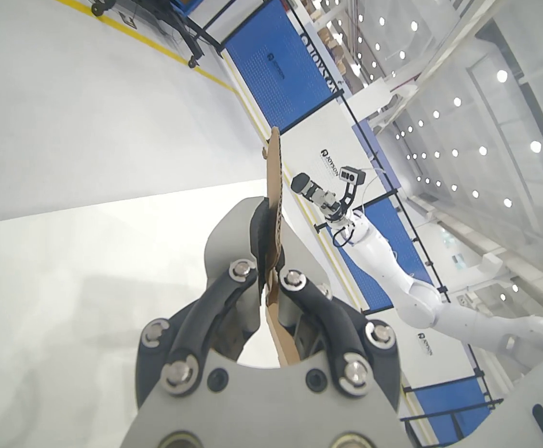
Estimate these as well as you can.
The surface at (167, 434) — depth?
A) 10 cm B) 2 cm C) 5 cm D) 19 cm
C) 5 cm
What distance is the surface at (437, 82) from the camera at?
A) 653 cm B) 452 cm
B) 452 cm
Tell me how far into the scene the surface at (278, 389) sits, measured from the camera.
A) 6 cm B) 10 cm
A) 6 cm
Please tell me the depth of the surface at (404, 231) as seen from the camera.
A) 188 cm B) 291 cm
B) 291 cm
what is distance of the surface at (204, 91) to the camera
A) 844 cm B) 115 cm C) 434 cm D) 223 cm
D) 223 cm
Need depth of the surface at (302, 95) from the camera.
A) 79 cm B) 299 cm C) 153 cm D) 581 cm
B) 299 cm
Estimate depth: the surface at (520, 222).
A) 281 cm B) 429 cm
B) 429 cm
